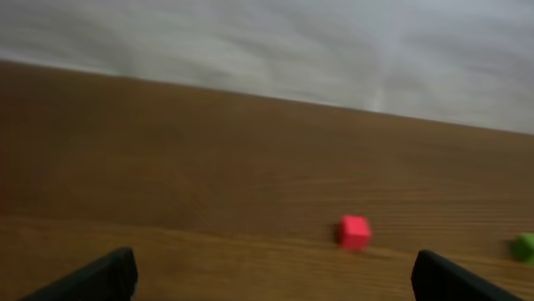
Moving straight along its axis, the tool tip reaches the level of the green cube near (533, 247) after 207 mm.
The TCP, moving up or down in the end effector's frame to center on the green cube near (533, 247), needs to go 170 mm down.
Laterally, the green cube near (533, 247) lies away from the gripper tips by 301 mm right.
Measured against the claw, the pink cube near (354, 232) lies right.
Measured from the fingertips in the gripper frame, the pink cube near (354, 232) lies 80 mm right, 135 mm down and 180 mm forward.
